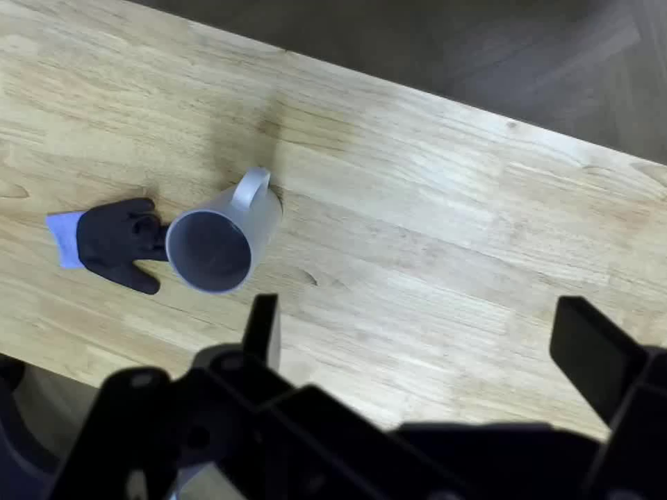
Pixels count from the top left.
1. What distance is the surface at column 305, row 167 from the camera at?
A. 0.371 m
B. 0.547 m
B.
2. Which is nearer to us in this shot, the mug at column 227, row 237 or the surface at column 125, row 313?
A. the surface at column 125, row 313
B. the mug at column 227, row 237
B.
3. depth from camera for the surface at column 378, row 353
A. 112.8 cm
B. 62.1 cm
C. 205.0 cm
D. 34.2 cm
B.
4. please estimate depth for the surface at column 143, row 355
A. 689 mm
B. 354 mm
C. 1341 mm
A.
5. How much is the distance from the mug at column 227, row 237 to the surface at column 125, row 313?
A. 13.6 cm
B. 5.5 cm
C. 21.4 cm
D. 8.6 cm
C.
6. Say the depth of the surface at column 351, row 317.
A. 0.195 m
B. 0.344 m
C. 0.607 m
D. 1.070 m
C.
